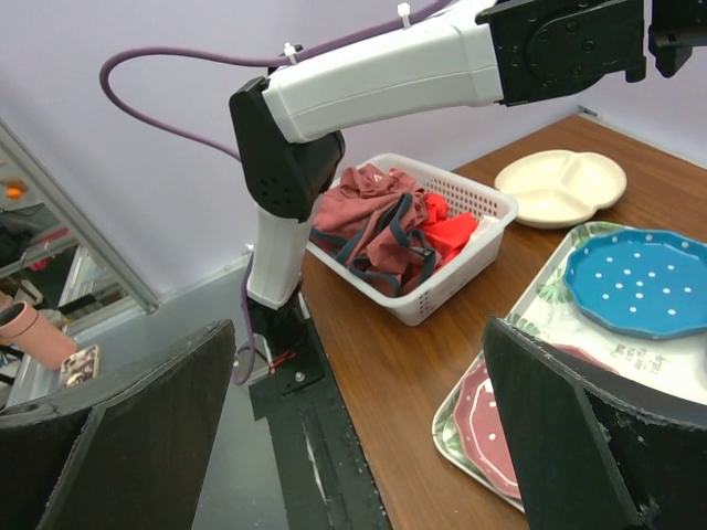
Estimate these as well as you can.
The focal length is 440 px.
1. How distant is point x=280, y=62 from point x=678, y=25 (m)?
approximately 0.277 m
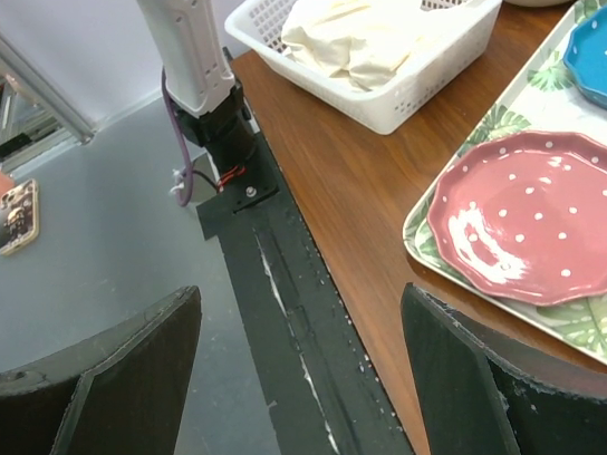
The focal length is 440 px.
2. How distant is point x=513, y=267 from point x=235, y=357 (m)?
approximately 0.295 m
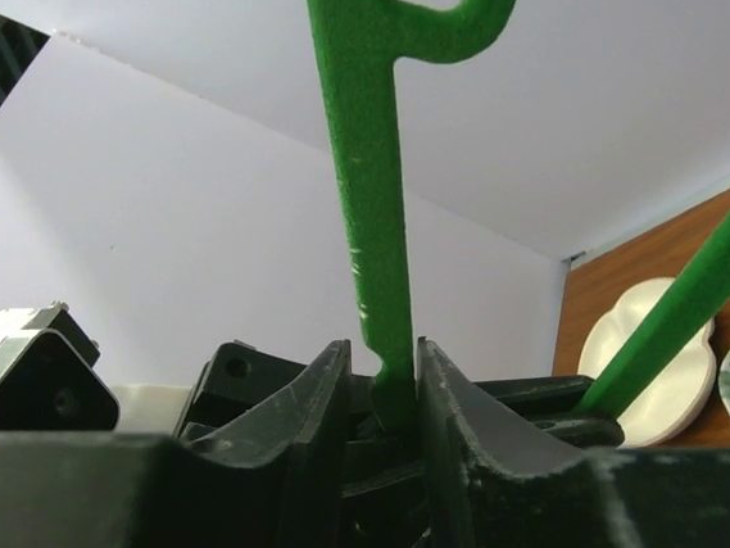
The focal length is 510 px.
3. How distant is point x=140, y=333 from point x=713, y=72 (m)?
approximately 0.766 m
